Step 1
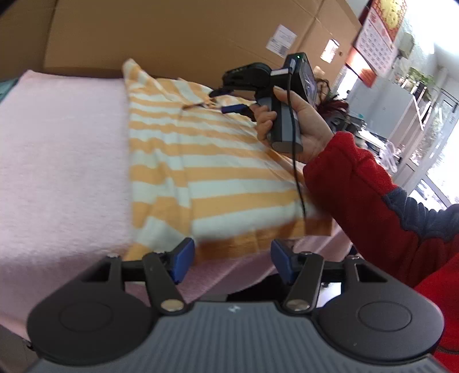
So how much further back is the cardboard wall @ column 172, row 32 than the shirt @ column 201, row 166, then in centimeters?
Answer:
12.3
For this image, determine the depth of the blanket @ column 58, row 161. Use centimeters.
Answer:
15.6
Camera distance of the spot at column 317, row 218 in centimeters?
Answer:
27.7
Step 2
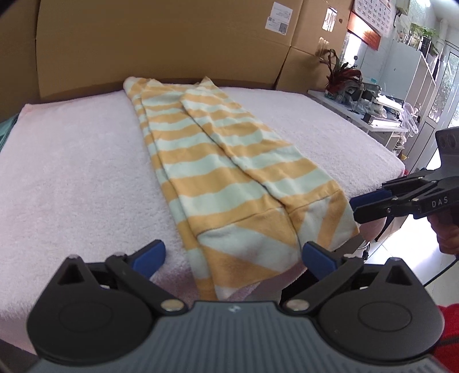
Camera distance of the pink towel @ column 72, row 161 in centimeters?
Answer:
19.5
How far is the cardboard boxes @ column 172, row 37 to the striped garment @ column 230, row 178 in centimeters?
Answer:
38.9
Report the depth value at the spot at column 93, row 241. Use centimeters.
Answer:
13.4
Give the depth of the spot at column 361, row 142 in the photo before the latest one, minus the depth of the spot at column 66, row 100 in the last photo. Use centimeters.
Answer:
38.7
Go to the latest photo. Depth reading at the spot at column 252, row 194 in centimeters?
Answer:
19.3
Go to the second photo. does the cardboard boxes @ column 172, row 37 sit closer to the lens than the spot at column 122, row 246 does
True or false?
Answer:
false
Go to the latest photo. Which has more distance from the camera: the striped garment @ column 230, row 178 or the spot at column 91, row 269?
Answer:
striped garment @ column 230, row 178
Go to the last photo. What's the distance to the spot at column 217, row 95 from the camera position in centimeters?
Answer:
39.7
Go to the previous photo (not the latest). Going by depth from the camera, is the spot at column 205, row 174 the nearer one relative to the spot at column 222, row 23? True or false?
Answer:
true
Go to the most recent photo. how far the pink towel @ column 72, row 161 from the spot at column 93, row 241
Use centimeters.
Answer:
12.7
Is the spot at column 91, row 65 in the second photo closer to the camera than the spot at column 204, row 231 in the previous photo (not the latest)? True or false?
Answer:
false
